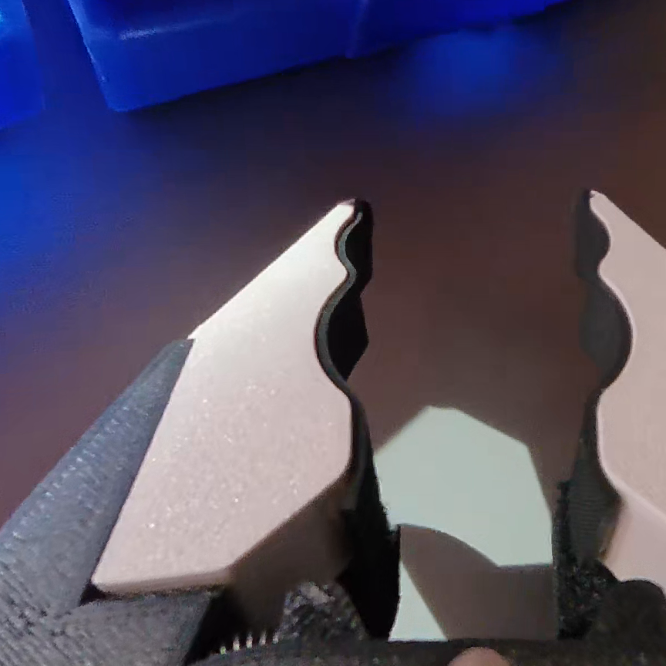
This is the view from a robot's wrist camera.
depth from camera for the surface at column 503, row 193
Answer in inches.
7.8 inches.

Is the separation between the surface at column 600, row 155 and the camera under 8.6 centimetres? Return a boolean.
False

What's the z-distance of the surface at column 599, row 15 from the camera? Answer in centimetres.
23.8 centimetres.

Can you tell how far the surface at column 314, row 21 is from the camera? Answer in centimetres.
15.5 centimetres.

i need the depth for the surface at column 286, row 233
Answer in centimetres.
18.1 centimetres.

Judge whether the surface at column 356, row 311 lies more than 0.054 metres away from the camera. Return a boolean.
True

